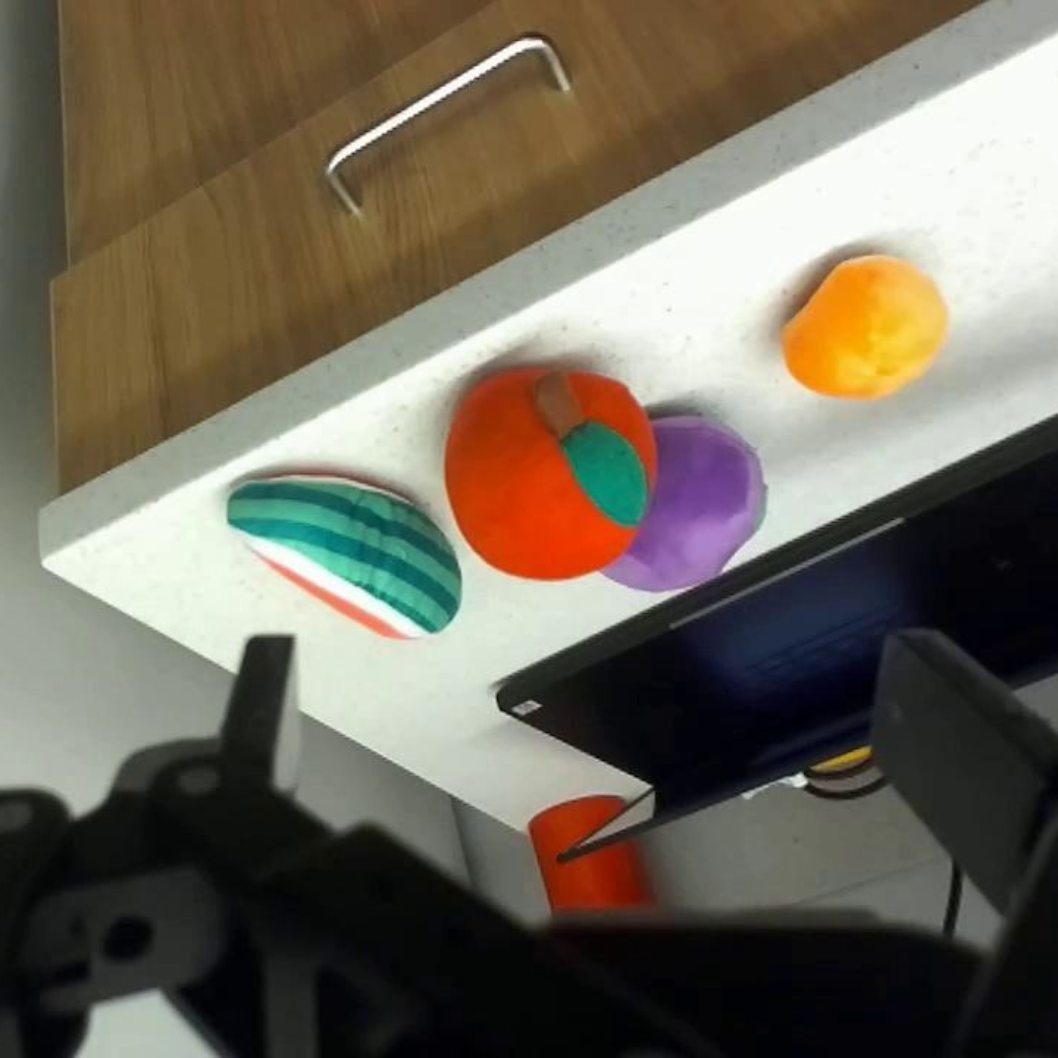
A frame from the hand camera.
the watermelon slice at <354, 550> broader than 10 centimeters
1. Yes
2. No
2. No
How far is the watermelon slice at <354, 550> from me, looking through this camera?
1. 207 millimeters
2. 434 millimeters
2. 434 millimeters
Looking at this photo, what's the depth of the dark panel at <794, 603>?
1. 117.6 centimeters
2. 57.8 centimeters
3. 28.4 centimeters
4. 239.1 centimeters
2. 57.8 centimeters
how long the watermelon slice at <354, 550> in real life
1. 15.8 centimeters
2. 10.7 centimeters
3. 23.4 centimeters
2. 10.7 centimeters
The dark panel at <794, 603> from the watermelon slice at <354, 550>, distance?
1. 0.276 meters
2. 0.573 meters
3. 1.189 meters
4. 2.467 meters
1. 0.276 meters
